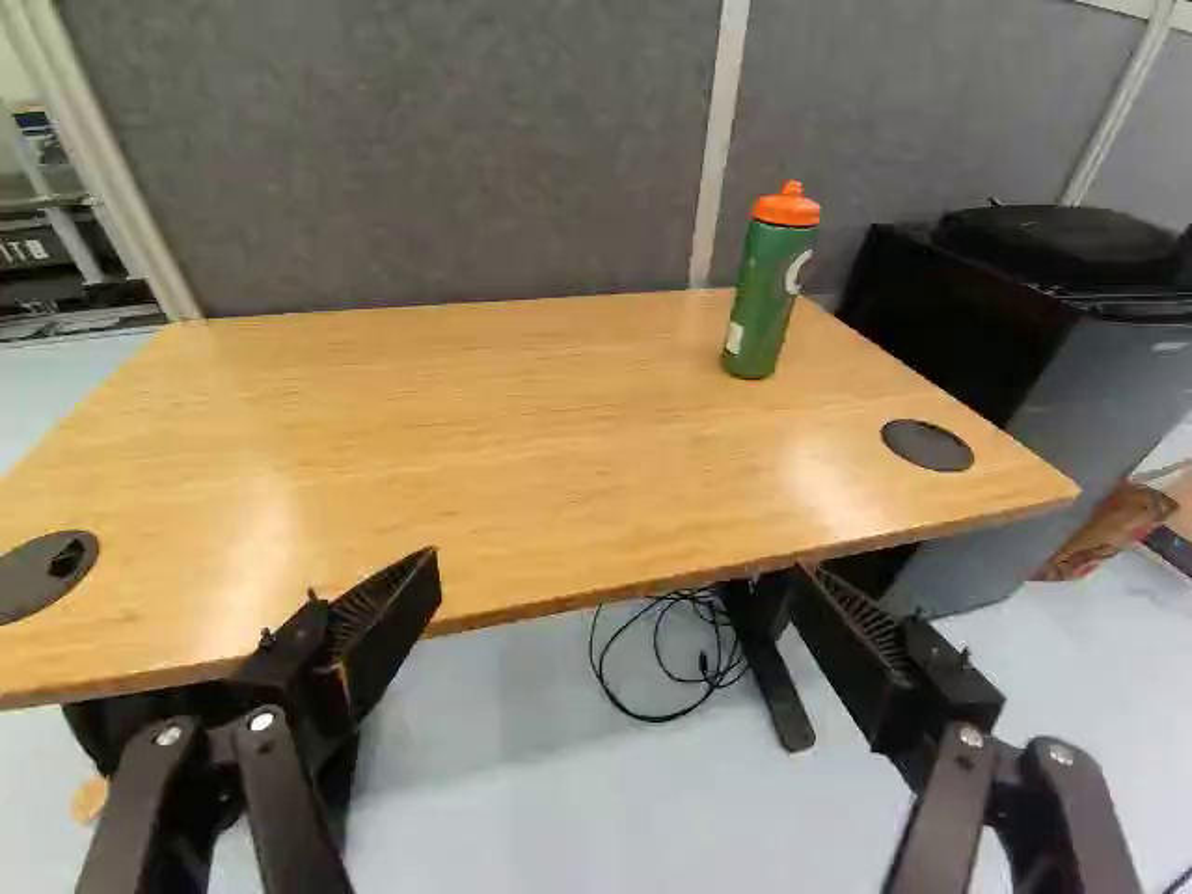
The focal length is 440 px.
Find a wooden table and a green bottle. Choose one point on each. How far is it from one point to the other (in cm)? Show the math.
Wooden table: pixel (466, 429), depth ≈ 49.1 cm
Green bottle: pixel (770, 293), depth ≈ 51.2 cm
Offset across the image ≈ 37.9 cm
Depth offset = 51.2 − 49.1 = 2.1 cm
Straight-line distance = √(offset across the image² + depth offset²) = √(37.9² + 2.1²) = 38.0 cm
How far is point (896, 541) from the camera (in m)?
0.399
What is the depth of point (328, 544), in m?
0.363
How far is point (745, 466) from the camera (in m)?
0.454
